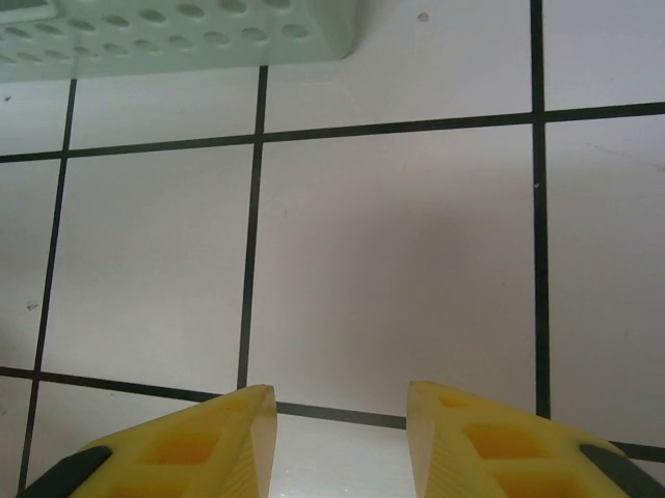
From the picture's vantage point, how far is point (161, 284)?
164 millimetres

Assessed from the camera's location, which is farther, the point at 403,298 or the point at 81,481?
the point at 403,298

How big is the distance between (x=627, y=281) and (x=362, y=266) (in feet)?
0.261

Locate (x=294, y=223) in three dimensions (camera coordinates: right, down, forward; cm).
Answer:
(-1.4, -1.1, 15.1)

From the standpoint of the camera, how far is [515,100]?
0.441 ft

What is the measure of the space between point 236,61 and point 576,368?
15.9 centimetres

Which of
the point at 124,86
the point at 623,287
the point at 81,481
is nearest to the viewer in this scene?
the point at 81,481

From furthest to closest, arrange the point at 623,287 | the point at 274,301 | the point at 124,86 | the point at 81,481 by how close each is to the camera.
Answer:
1. the point at 124,86
2. the point at 274,301
3. the point at 623,287
4. the point at 81,481

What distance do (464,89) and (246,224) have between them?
92 millimetres

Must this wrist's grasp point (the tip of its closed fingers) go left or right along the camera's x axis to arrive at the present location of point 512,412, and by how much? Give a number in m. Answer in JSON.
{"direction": "right", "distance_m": 0.030}

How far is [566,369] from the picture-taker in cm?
12.1

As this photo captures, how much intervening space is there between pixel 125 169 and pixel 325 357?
0.391 feet

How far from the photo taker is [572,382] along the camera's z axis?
0.120 metres

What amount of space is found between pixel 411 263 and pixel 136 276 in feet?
0.367

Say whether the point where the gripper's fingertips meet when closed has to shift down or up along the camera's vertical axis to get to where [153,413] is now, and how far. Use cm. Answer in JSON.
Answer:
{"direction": "down", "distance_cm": 2.8}

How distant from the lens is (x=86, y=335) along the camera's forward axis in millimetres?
172

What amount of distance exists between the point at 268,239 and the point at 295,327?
0.112 feet

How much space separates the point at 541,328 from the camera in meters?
0.124

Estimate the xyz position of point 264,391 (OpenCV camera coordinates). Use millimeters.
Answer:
(-14, 29, 85)

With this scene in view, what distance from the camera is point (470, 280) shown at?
13.1 cm

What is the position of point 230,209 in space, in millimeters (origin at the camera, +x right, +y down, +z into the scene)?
(-40, -17, 160)

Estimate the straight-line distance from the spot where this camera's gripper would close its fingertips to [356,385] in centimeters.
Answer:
4.6

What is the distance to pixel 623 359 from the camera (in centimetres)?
11.7

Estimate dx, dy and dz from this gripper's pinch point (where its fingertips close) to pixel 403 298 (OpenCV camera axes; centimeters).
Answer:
(2.2, -1.9, 4.4)

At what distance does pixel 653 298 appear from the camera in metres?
0.117

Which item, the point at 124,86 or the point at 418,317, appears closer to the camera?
the point at 418,317

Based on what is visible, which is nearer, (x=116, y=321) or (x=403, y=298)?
(x=403, y=298)
